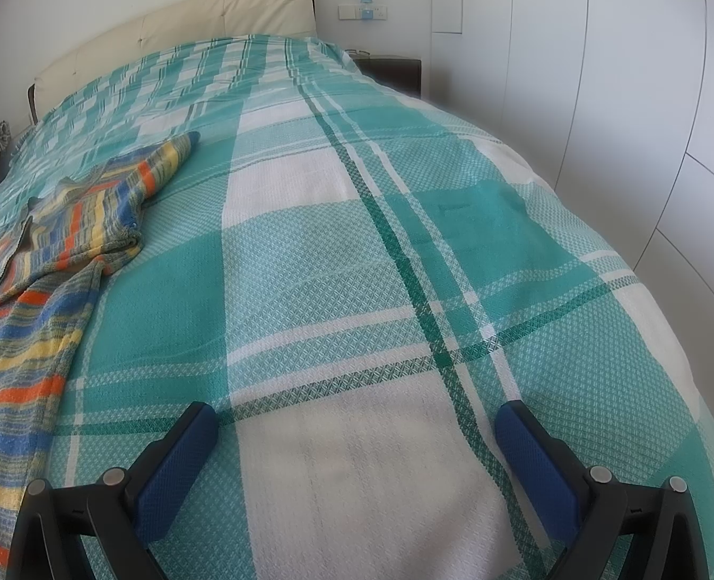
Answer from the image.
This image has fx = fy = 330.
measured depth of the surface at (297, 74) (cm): 67.7
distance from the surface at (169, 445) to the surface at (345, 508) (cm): 4.8
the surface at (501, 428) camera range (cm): 8.0
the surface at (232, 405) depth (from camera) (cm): 9.2
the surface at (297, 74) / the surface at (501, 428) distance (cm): 85.2
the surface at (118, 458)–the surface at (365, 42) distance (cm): 193.2
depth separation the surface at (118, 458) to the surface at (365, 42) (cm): 132.4
